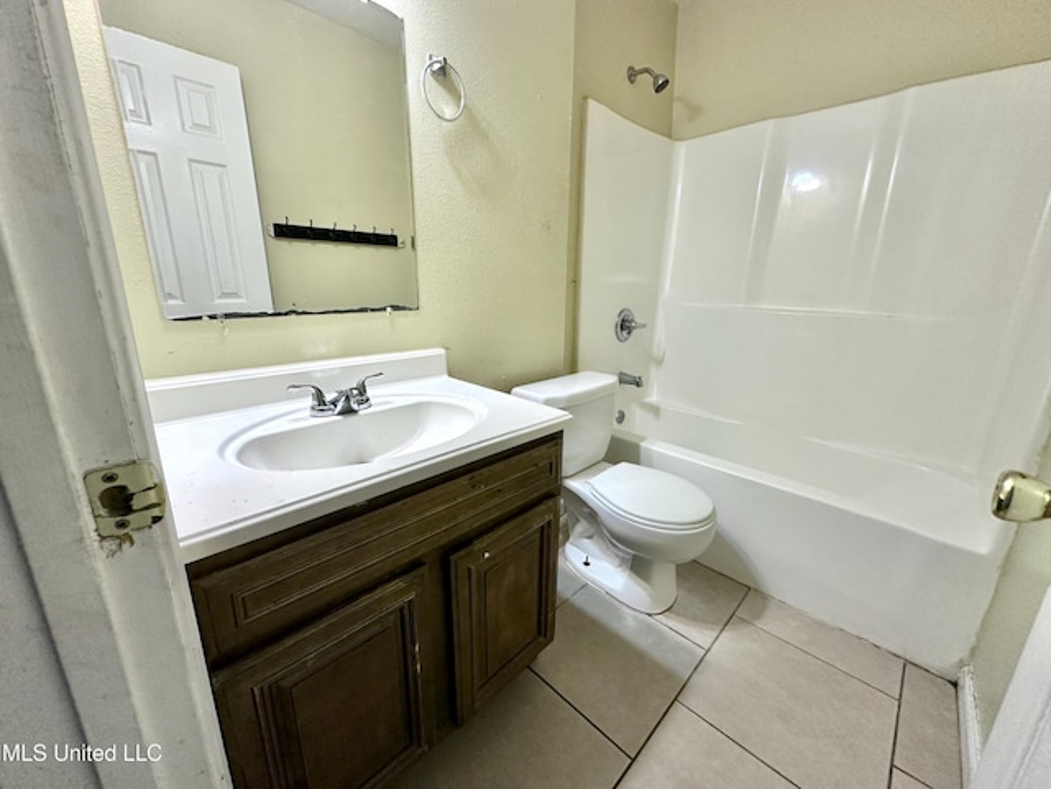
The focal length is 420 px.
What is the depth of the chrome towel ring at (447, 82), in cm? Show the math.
Edge pixels: (431, 54), (452, 123)
True size: about 19.9 cm
Apparent size = sqrt((452 - 431)^2 + (123 - 54)^2) = 72 px
Distance from the camera = focal length * true size / apparent size = 420 * 19.9 / 72 = 116.1 cm
